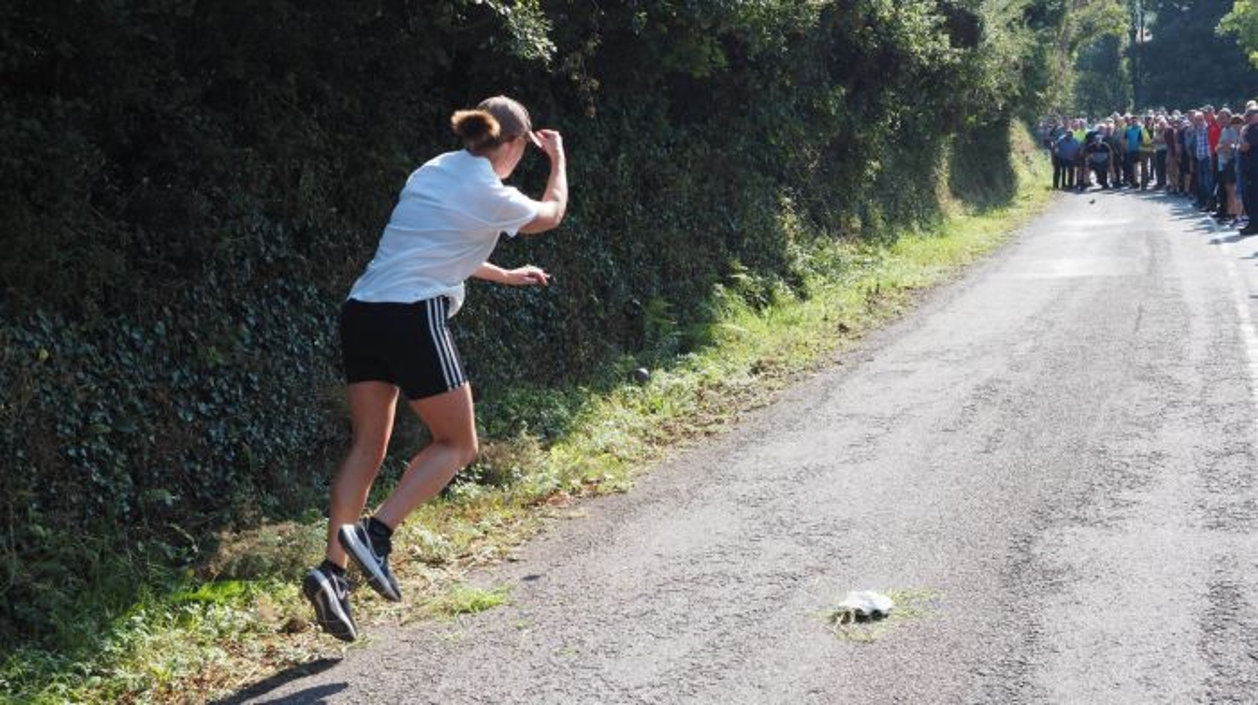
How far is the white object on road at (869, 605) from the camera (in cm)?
565.6
